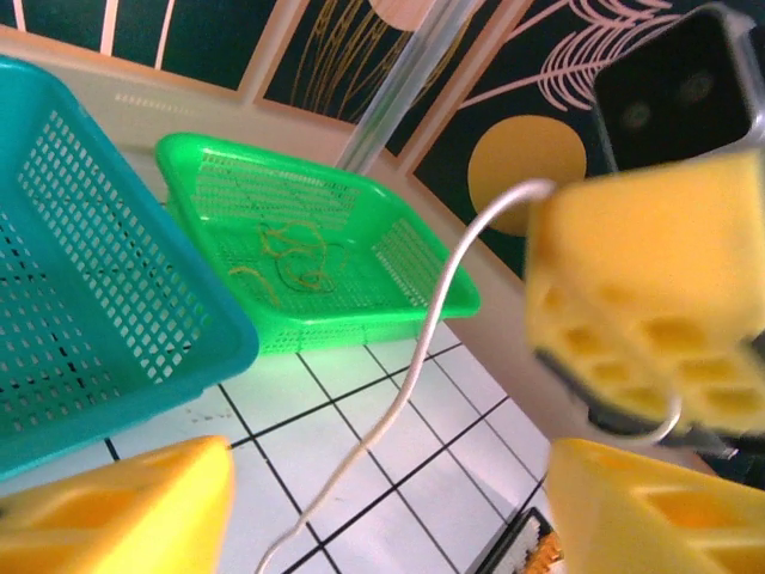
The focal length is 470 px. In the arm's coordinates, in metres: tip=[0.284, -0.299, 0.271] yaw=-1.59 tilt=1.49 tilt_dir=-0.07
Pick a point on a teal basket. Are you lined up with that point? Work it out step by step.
Teal basket: pixel (121, 323)
Where the gripper would land, going straight down: below the picture
Error right in the picture ≈ -0.098 m
Error up in the picture ≈ 0.238 m
Picture right, in the arm's axes = (cos(yaw), sin(yaw)) = (cos(-1.59), sin(-1.59)) = (-0.019, -1.000)
Picture up, in the arm's axes = (-sin(yaw), cos(yaw)) = (1.000, -0.019)
Move = error right × picture right + error up × picture up = -0.098 × (-0.019, -1.000) + 0.238 × (1.000, -0.019) = (0.240, 0.093) m
New position = tip + move = (0.284, -0.299) + (0.240, 0.093) = (0.524, -0.206) m
Distance to move = √(0.240² + 0.093²) = 0.257 m
Lined up (within 0.02 m)? 0.257 ≥ 0.02, so no
